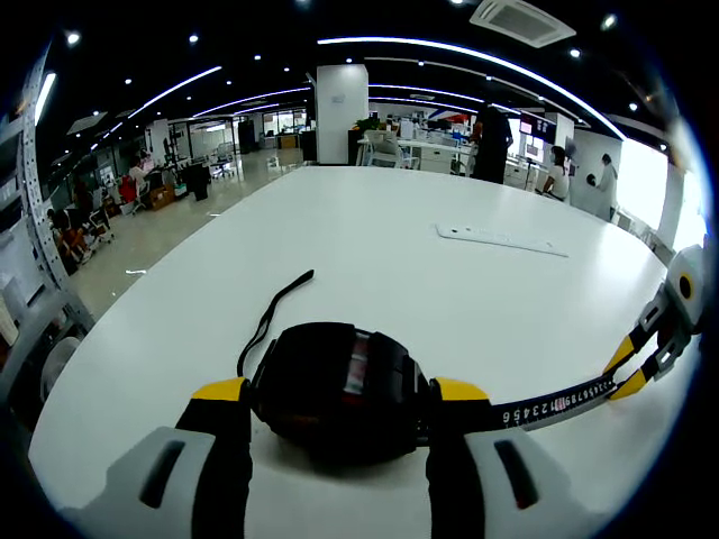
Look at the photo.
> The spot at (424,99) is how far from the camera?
~184.5 inches
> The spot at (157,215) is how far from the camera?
~113.8 inches
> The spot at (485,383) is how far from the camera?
~5.9 inches
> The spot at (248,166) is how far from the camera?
~176.4 inches
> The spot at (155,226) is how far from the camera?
~98.0 inches
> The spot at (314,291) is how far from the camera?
~9.8 inches
